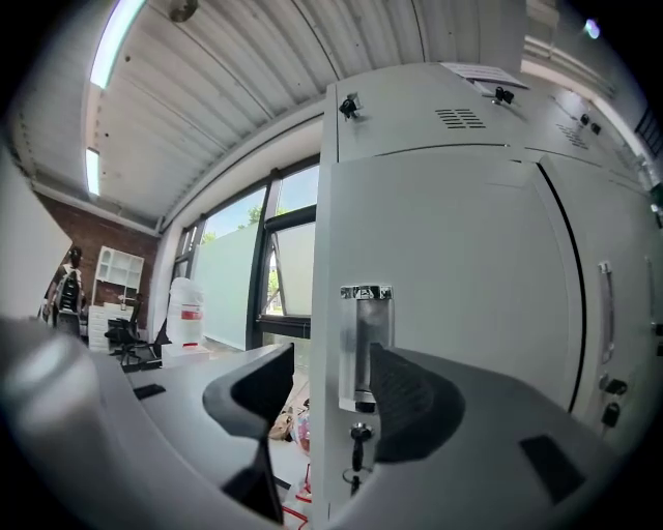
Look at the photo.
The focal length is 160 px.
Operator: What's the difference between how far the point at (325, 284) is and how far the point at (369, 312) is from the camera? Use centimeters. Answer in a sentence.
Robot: Depth-wise, the point at (325, 284) exceeds the point at (369, 312) by 4.3cm.
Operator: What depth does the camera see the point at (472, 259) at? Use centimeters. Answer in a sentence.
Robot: Relative to the camera, the point at (472, 259) sits at a depth of 10.7cm.
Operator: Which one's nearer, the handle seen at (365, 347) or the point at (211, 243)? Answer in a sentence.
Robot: Between the point at (211, 243) and the handle seen at (365, 347), the nearer to the camera turns out to be the handle seen at (365, 347).
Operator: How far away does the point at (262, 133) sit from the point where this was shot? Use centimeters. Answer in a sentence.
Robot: From the viewpoint of this photo, the point at (262, 133) is 112.8cm away.
